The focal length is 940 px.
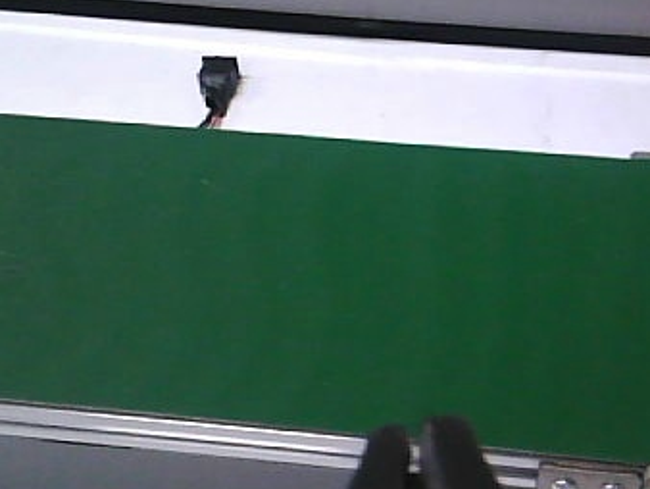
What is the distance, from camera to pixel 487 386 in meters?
0.326

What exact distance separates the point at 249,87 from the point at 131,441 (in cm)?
27.6

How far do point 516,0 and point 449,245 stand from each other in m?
0.241

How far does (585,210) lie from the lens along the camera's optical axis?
14.83 inches

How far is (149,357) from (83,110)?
25.6 cm

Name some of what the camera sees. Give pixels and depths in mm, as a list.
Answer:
- green conveyor belt (281, 283): 366 mm

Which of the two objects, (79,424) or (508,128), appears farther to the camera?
(508,128)

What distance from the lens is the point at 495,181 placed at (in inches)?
15.46

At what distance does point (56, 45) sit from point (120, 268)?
0.278 meters

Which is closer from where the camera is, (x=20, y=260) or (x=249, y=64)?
(x=20, y=260)

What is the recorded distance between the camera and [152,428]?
0.334m

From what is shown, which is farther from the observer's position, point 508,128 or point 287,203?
point 508,128

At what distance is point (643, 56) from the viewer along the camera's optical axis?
0.556 metres

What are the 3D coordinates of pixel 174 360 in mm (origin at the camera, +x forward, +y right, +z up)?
(346, -54, -42)

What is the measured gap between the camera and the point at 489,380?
0.327 metres

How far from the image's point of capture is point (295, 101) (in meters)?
0.552

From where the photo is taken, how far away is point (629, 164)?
39.2cm

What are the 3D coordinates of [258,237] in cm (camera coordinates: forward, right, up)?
(38.3, -2.6, 0.3)
